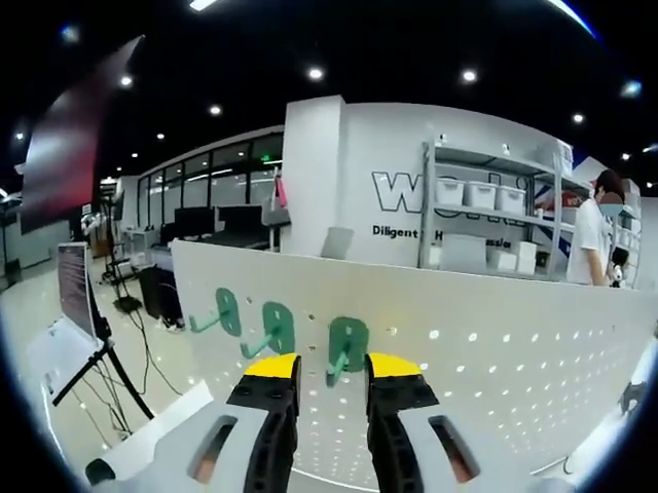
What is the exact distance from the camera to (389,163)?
233.1cm

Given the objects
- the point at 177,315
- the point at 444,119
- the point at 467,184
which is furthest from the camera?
the point at 444,119

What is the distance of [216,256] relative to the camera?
157 millimetres

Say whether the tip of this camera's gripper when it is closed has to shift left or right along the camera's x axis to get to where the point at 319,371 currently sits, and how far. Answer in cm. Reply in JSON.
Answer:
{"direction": "left", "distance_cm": 2.1}

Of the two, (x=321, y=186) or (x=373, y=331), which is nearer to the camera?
(x=373, y=331)

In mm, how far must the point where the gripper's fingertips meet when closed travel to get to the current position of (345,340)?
5

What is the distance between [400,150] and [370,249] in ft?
4.100

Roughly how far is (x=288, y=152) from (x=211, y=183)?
221.0cm

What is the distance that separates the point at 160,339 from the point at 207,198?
3.045m

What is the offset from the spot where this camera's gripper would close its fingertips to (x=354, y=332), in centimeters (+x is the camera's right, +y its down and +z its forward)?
(0.2, -0.6, 0.2)

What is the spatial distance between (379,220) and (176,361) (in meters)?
2.546

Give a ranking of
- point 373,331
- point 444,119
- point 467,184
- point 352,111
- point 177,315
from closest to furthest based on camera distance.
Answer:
point 373,331 → point 467,184 → point 177,315 → point 444,119 → point 352,111

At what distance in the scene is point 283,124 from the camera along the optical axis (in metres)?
2.998

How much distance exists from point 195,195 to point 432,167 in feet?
14.190

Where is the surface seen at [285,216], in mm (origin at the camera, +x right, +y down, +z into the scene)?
(-535, -429, 2408)

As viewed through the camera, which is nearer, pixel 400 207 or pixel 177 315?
pixel 177 315

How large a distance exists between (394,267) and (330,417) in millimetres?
151

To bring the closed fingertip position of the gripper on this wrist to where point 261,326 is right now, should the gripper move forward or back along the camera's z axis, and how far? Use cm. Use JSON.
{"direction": "forward", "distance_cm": 2.7}

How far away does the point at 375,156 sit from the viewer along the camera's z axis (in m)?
2.362

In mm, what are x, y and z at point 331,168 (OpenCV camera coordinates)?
(-10, -937, 2268)

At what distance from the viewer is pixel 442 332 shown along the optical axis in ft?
0.363

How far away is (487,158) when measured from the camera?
1.609m

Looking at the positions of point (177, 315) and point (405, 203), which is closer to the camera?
point (177, 315)

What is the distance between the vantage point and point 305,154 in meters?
2.329

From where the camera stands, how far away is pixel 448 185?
168.1 centimetres

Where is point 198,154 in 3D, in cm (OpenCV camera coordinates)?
(-282.2, -210.5, 361.2)

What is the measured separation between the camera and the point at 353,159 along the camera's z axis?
2.447m
